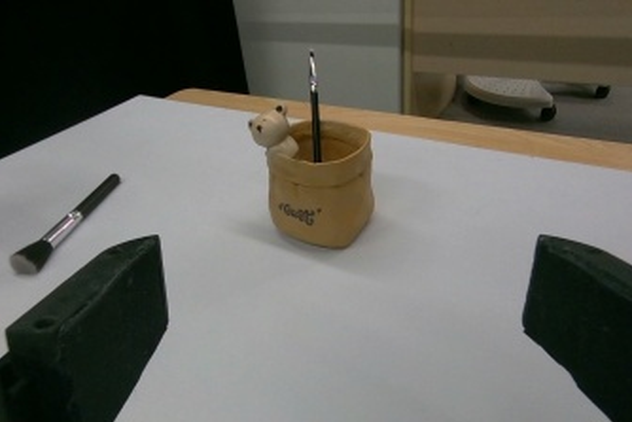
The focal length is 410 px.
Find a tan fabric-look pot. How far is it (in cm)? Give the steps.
Location: (320, 193)
Edges: (268, 186), (370, 182)
Size in pixels = √((370 - 268)² + (186 - 182)²) = 102 px
Physical size ≈ 7.7 cm
Depth = focal length · physical size / size in pixels = 410 · 7.7 / 102 = 31.0 cm
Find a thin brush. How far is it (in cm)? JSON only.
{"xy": [29, 260], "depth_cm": 33.7}
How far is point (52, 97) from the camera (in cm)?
121.4
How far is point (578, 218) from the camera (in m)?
0.312
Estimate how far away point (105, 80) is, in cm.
133.3
